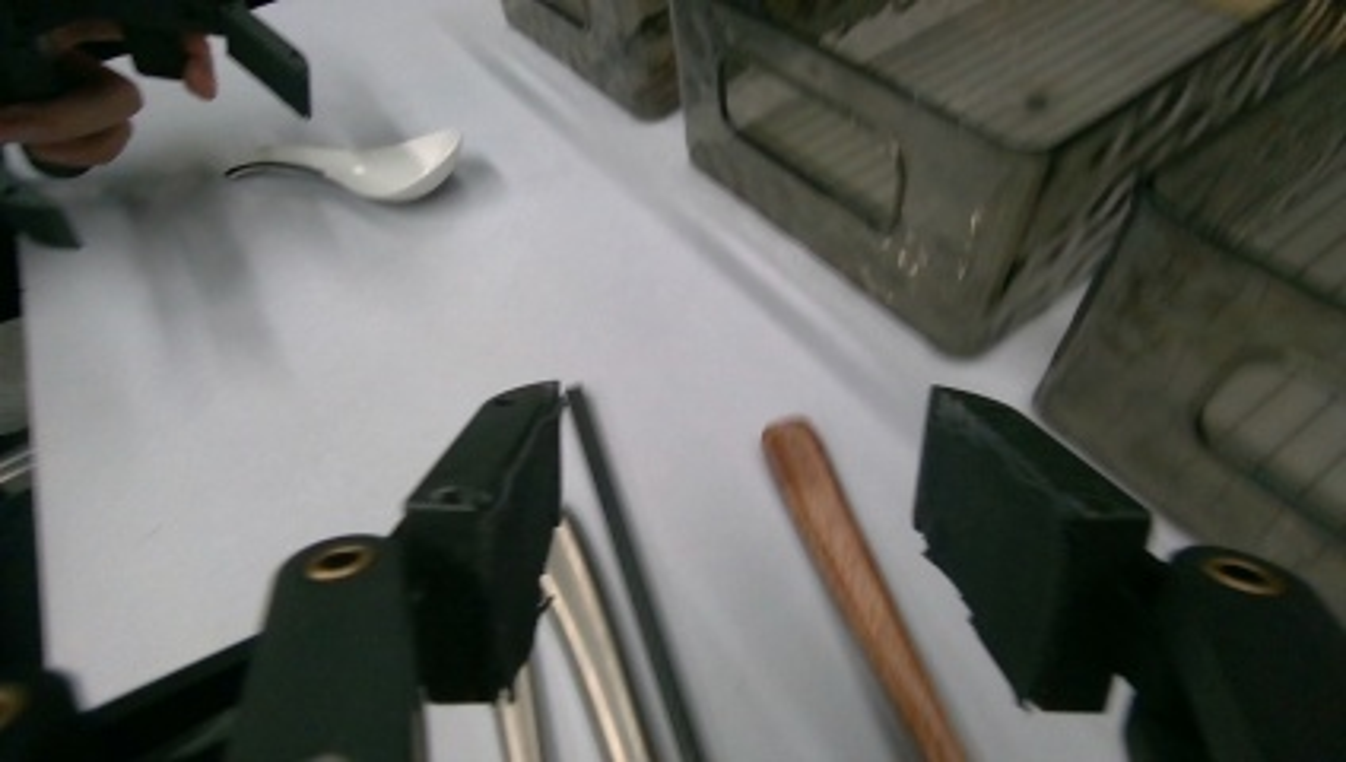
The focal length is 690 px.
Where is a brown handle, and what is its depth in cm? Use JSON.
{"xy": [798, 455], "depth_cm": 19.2}
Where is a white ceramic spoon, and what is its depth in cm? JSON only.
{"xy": [388, 173], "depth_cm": 29.5}
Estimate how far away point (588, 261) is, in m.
0.262
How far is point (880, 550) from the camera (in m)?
0.180
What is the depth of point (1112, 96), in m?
0.282
